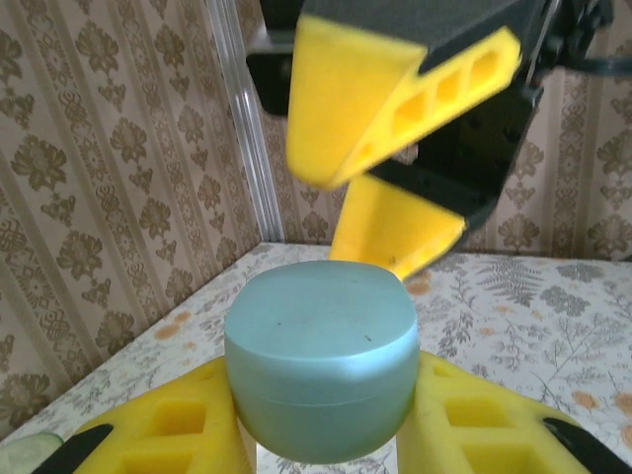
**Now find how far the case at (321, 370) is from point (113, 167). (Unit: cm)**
63.5 cm.

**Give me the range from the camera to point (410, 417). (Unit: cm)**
7.1 cm.

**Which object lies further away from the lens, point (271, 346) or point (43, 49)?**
Point (43, 49).

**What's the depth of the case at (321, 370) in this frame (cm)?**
6.0 cm.

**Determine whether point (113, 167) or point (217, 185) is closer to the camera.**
Point (113, 167).

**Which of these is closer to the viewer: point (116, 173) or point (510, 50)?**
Point (510, 50).

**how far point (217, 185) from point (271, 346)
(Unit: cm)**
77.3 cm.

